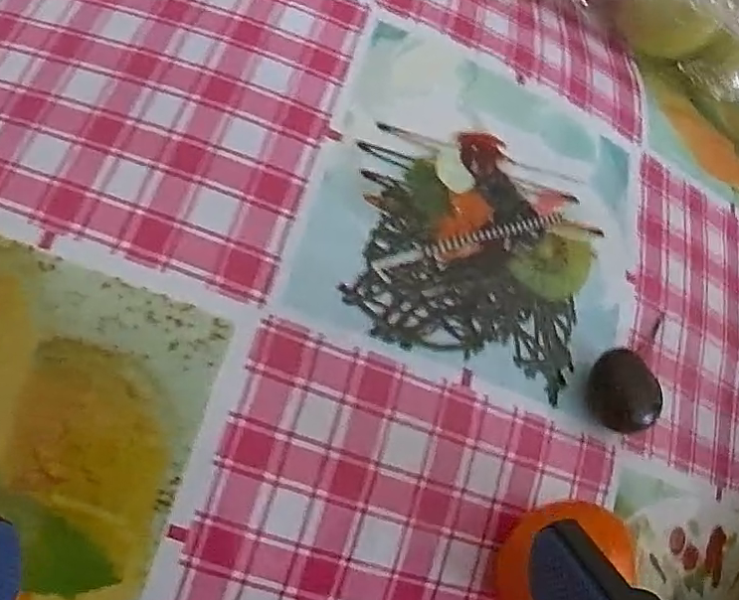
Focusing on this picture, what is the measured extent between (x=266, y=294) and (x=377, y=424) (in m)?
0.047

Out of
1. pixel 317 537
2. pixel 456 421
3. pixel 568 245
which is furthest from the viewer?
pixel 568 245

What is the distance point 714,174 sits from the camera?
25.8cm

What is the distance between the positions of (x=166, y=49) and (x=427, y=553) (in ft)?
0.569

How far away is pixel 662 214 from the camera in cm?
23.5

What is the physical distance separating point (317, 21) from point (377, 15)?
24 mm

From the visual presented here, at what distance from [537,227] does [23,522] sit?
0.183 m

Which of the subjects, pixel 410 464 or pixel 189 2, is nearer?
pixel 410 464

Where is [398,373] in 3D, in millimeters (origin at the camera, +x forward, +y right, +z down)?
(172, 8, 21)

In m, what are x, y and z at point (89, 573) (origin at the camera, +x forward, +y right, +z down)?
(0.127, -0.067, 0.067)

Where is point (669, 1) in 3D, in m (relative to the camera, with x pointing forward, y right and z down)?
(0.224, 0.137, -0.131)

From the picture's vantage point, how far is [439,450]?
0.557ft

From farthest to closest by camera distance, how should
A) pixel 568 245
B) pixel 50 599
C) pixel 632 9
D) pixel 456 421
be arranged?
1. pixel 632 9
2. pixel 568 245
3. pixel 456 421
4. pixel 50 599

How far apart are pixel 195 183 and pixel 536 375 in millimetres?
119

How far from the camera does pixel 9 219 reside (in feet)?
0.477

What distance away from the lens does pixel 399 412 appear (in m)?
0.169

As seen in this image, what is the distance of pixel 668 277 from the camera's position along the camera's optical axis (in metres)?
0.225

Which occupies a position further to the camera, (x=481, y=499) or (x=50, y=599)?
(x=481, y=499)

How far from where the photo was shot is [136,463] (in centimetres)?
14.0

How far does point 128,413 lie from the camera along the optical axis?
0.143m

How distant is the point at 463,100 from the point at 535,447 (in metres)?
0.122

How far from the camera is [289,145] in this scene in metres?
0.182

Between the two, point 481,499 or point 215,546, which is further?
point 481,499
